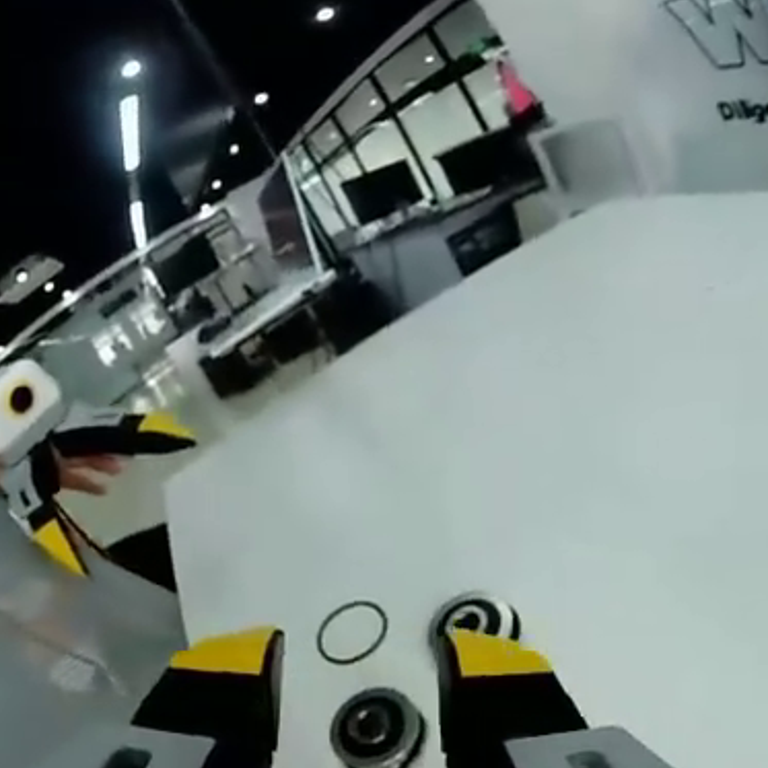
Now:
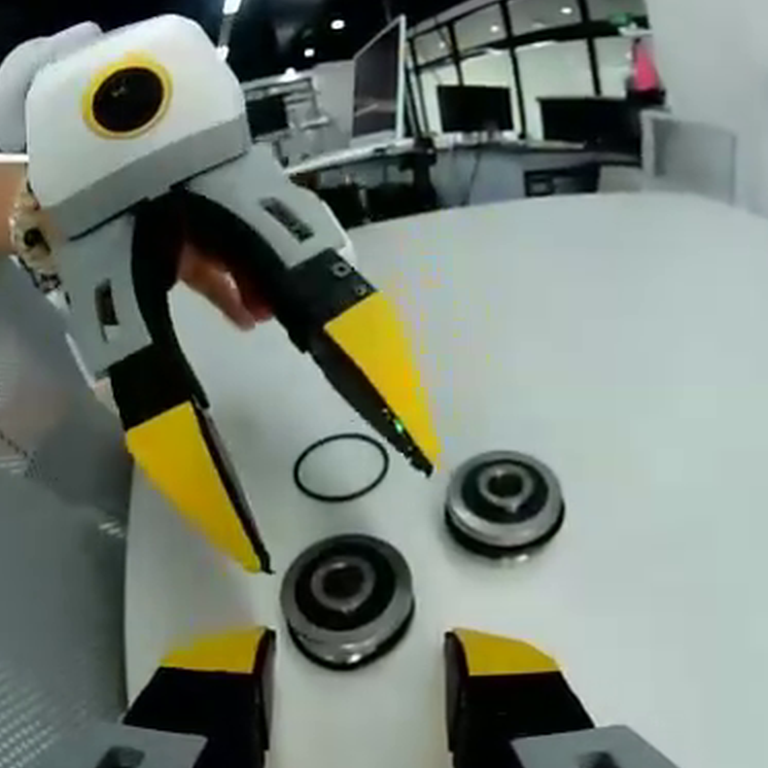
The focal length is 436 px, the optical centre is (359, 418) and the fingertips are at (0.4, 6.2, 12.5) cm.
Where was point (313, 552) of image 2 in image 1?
[345, 708]
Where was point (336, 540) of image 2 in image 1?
[359, 696]
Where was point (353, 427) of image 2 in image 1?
[352, 596]
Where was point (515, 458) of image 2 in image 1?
[474, 597]
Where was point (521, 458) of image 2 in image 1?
[479, 596]
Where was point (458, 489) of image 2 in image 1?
[435, 635]
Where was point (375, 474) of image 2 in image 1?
[377, 633]
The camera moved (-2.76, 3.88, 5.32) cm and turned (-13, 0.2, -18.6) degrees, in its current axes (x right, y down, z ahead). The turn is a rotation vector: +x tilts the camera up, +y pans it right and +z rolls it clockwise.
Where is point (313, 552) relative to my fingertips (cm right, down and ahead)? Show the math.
In image 1: (345, 708)
Lens distortion: too large to triangulate
Depth ≈ 13.6 cm
Right of the camera ≈ -1.5 cm
Down from the camera ≈ 4.4 cm
Offset = (right, down, depth) - fingertips = (-1.5, 4.4, 13.6) - (0.4, 6.2, 12.5) = (-1.9, -1.8, 1.1) cm
Between the fingers? no
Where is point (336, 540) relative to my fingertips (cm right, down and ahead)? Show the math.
In image 1: (359, 696)
Lens distortion: too large to triangulate
Depth ≈ 13.9 cm
Right of the camera = (x - centre x) · depth / focal length = (336 - 359) · 13.9 / 436 = -0.7 cm
Down from the camera = (y - centre y) · depth / focal length = (540 - 418) · 13.9 / 436 = 3.9 cm
Offset = (right, down, depth) - fingertips = (-0.7, 3.9, 13.9) - (0.4, 6.2, 12.5) = (-1.1, -2.3, 1.4) cm
Between the fingers? no
